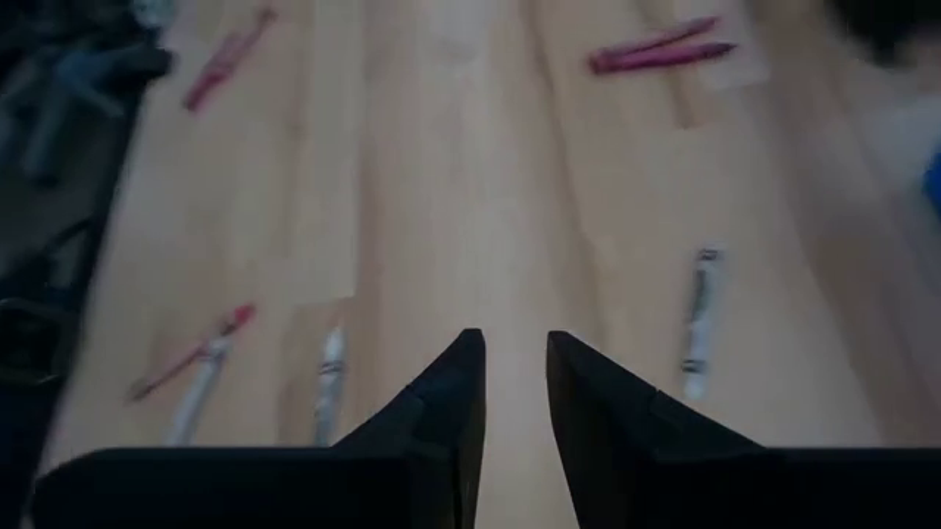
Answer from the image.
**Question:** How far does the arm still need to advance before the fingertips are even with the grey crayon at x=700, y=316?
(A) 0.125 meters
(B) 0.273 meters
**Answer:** (A)

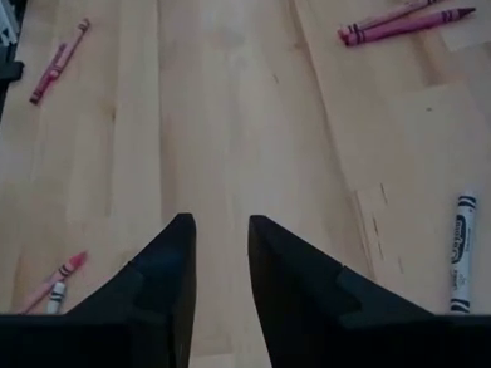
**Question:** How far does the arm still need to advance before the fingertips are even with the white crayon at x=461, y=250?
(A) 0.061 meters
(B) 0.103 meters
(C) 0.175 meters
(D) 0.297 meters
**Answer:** (B)

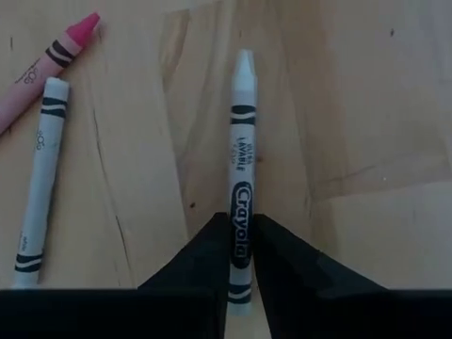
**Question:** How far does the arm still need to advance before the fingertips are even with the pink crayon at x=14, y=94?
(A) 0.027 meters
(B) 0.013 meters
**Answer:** (A)

